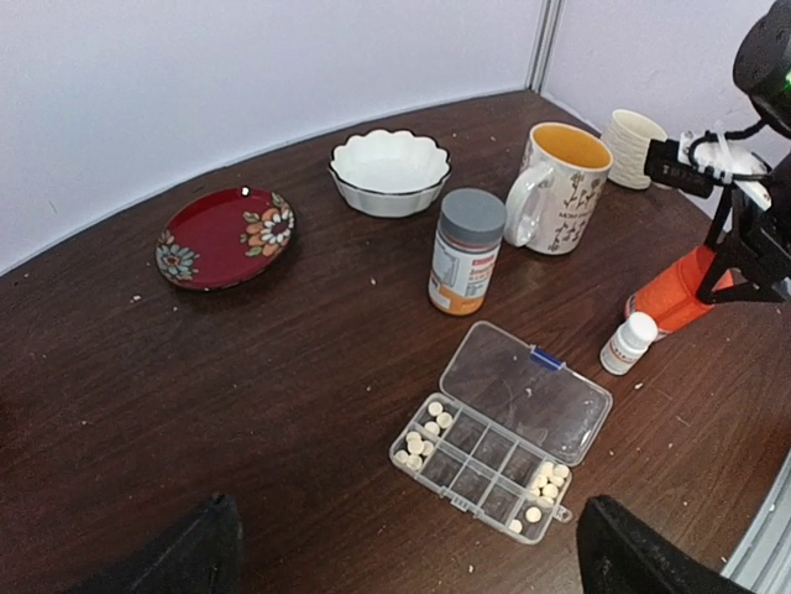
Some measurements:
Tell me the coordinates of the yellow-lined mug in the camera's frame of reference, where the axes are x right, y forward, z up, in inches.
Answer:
5.6, 14.4, 4.4
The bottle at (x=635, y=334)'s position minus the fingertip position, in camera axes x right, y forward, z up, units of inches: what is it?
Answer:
7.4, 8.6, 1.3
